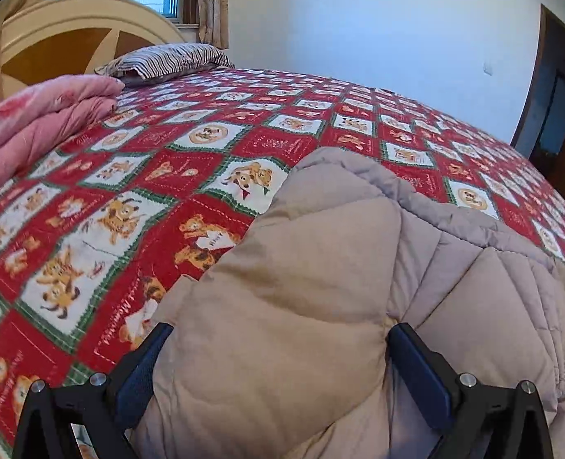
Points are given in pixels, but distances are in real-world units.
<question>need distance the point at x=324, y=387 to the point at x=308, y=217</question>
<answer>They're about 65 mm apart.</answer>
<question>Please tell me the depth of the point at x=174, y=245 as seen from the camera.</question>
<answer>Roughly 173 mm.</answer>
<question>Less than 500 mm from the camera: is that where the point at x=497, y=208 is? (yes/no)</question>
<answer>yes</answer>
